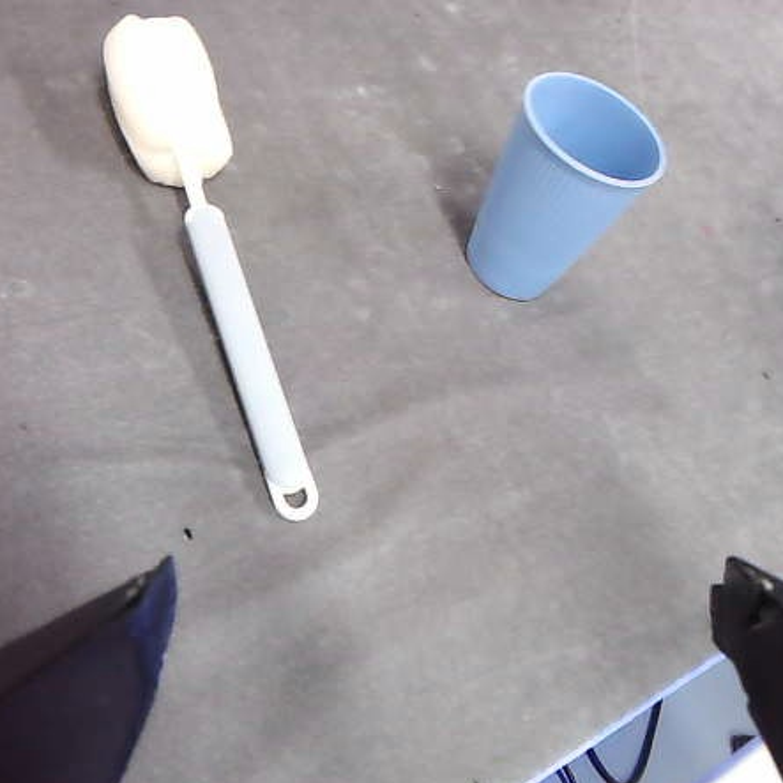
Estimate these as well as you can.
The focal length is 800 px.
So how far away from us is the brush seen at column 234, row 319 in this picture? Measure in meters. Estimated at 0.369 m.
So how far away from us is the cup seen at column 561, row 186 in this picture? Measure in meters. Estimated at 0.402 m.
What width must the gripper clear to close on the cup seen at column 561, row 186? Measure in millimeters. Around 69 mm, I'd say.
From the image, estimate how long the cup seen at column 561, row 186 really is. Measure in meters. Maybe 0.123 m.
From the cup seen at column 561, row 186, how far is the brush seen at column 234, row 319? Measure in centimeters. It comes to 17.3 cm.
